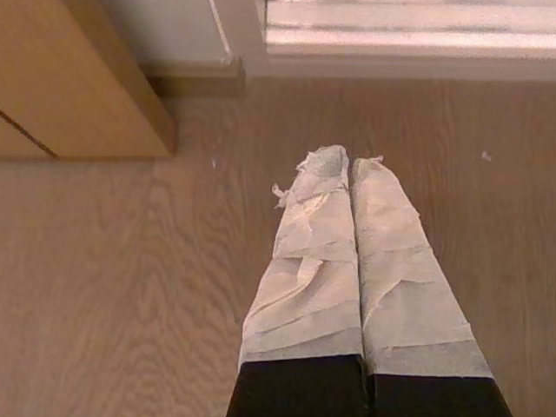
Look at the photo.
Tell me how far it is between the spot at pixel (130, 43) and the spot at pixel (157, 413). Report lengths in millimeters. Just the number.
423
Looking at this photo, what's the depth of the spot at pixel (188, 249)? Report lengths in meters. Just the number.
0.690
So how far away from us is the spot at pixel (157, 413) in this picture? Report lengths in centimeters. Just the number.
64.3
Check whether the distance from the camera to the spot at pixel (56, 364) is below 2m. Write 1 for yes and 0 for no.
1
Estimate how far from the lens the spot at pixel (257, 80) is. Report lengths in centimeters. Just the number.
75.0
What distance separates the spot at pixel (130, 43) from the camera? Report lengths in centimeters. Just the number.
65.3
